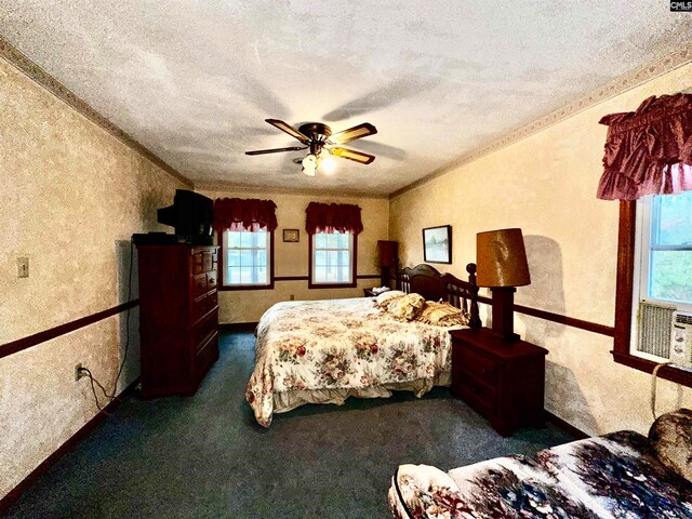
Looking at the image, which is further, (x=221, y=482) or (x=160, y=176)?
(x=160, y=176)

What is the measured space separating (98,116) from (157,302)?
1644 millimetres

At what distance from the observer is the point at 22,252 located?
1625mm

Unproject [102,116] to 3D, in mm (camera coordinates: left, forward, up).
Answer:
(2019, 2270, 1187)

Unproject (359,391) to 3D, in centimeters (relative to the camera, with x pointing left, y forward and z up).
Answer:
(-13, 256, -124)

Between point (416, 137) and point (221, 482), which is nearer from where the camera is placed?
point (221, 482)

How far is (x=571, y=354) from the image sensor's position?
2.08 m

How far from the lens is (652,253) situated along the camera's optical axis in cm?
166

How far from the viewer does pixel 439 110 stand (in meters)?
2.17

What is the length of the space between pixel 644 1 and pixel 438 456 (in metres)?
2.63

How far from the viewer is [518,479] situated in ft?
3.68

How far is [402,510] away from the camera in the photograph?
934 millimetres

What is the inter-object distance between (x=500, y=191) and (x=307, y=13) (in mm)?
2333

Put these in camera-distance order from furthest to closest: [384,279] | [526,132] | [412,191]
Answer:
1. [384,279]
2. [412,191]
3. [526,132]

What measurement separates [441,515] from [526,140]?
2790 millimetres

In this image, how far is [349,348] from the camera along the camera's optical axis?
2.46m

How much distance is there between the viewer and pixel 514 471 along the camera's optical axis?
1161 millimetres

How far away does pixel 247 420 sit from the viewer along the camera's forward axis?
2.27 metres

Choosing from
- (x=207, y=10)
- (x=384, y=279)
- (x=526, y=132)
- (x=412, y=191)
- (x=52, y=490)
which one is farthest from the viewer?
(x=384, y=279)

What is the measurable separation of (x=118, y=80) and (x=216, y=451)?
8.43 ft

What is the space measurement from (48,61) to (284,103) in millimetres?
1362

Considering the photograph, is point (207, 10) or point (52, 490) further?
point (52, 490)

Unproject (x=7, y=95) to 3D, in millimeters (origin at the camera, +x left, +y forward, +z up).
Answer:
(1879, 1519, 908)
